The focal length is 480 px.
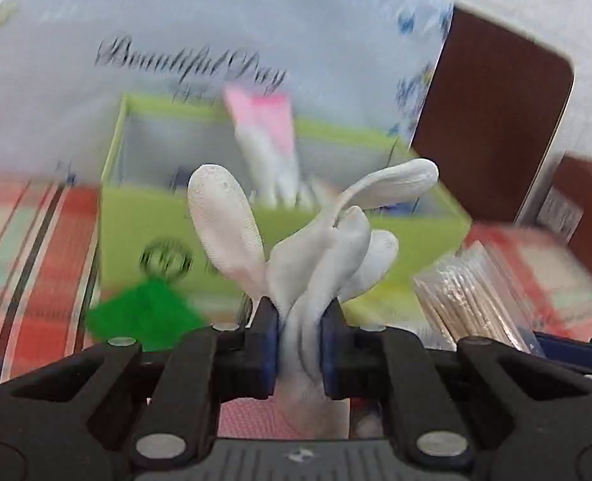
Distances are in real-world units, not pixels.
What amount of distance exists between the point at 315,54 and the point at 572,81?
1.137 feet

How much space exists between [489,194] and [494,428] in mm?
552

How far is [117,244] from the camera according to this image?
0.992 feet

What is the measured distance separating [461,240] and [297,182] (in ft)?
0.459

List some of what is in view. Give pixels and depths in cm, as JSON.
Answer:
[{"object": "white glove", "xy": [307, 245], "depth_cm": 15.1}]

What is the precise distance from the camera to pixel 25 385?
75mm

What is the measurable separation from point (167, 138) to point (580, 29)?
1.704 ft

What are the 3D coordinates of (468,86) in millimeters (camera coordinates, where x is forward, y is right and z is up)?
(477, 189, 164)

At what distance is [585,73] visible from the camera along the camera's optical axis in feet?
1.737

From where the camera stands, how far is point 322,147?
0.467 meters

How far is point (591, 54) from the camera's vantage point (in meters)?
0.514

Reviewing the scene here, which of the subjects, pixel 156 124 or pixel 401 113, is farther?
pixel 401 113

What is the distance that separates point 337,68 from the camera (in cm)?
43.0

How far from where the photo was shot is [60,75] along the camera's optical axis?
368 millimetres

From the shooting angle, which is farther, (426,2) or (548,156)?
(548,156)

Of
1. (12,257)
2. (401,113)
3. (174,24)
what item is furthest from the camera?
(401,113)

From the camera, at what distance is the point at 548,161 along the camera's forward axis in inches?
23.64

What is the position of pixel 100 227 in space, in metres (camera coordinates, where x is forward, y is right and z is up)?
(0.292, -0.127, 0.007)
